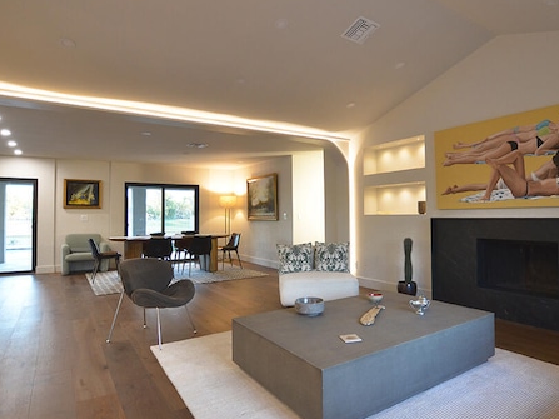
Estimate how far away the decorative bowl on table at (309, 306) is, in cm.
287.9
